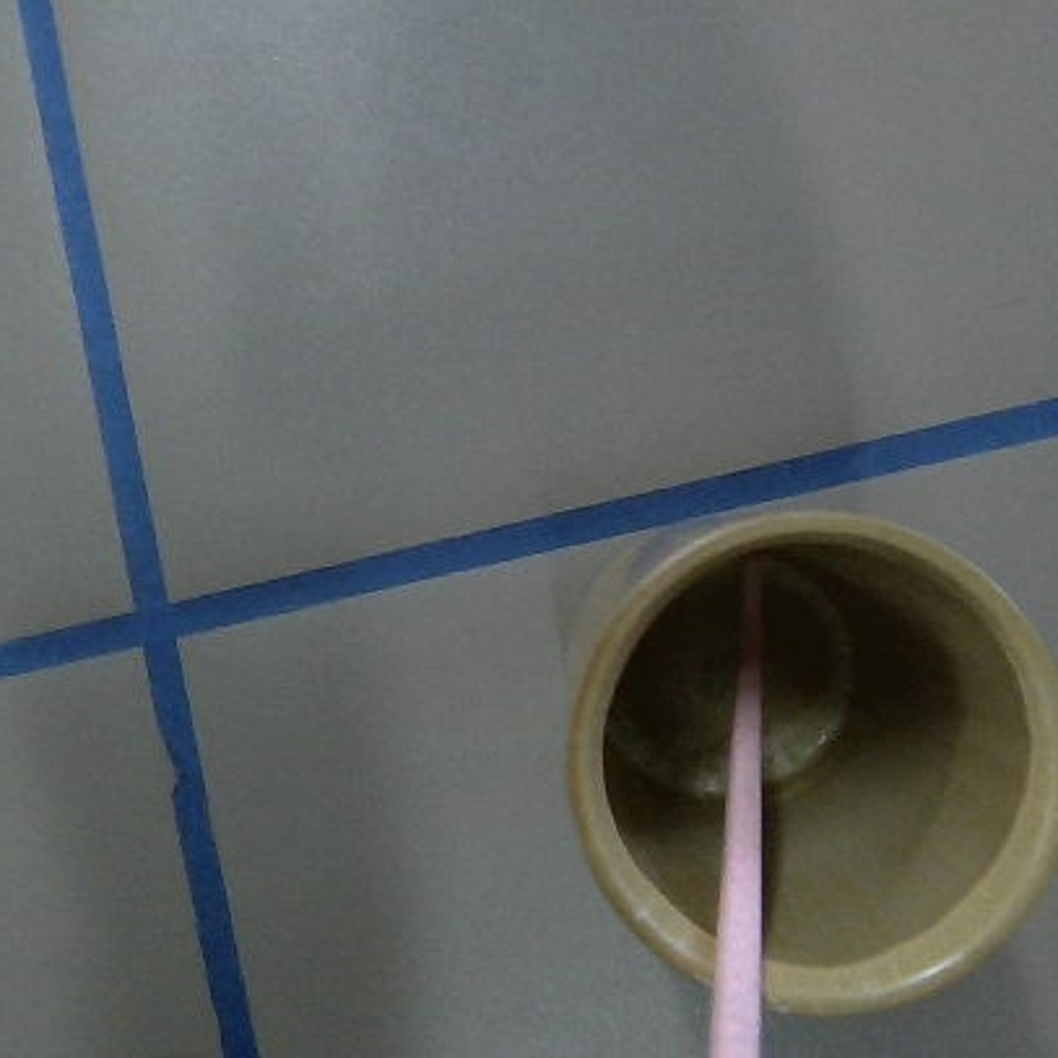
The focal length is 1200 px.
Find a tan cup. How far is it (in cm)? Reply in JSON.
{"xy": [934, 812], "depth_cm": 22.9}
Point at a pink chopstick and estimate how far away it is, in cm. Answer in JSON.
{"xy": [747, 851], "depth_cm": 21.2}
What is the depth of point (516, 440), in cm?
33.3
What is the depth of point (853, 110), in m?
0.331
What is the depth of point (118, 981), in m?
0.331
